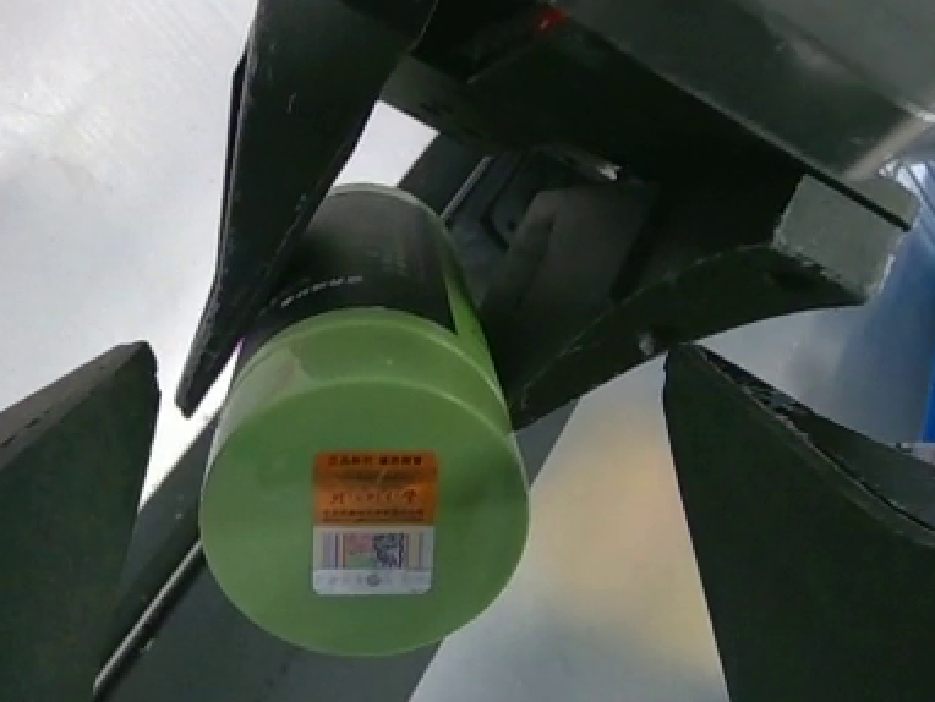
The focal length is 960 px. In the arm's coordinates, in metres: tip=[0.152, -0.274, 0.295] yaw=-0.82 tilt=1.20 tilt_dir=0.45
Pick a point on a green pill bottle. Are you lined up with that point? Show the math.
Green pill bottle: pixel (368, 483)
Spot straight below the gripper: (408, 362)
Error right in the picture ≈ -0.008 m
Error up in the picture ≈ -0.019 m
Picture right, in the arm's axes = (cos(yaw), sin(yaw)) = (cos(-0.82), sin(-0.82)) = (0.682, -0.731)
Picture up, in the arm's axes = (-sin(yaw), cos(yaw)) = (0.731, 0.682)
Move = error right × picture right + error up × picture up = -0.008 × (0.682, -0.731) + (-0.019) × (0.731, 0.682) = (-0.019, -0.007) m
New position = tip + move = (0.152, -0.274) + (-0.019, -0.007) = (0.133, -0.281) m
Distance to move = √((-0.019)² + (-0.007)²) = 0.02025 m
Lined up (within 0.02 m)? 0.02025 ≥ 0.02, so no
